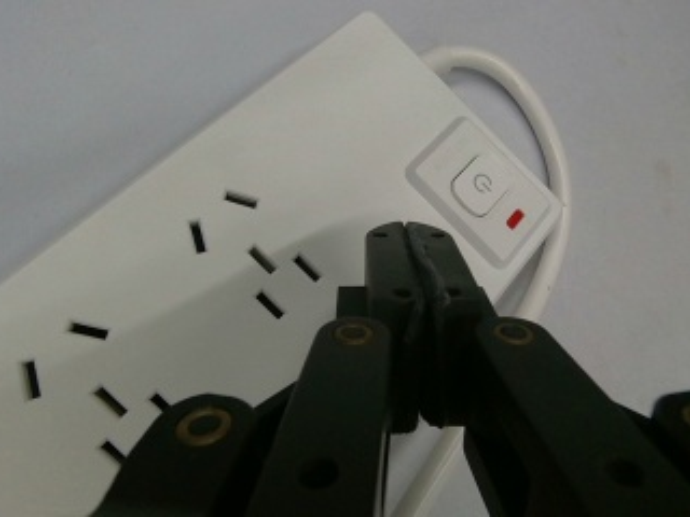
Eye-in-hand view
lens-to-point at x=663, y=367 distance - 0.162 meters.
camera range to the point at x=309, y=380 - 0.065 meters.
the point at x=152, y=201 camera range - 0.111 meters.
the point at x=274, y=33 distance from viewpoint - 0.156 meters.
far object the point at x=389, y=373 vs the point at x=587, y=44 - The point at x=587, y=44.
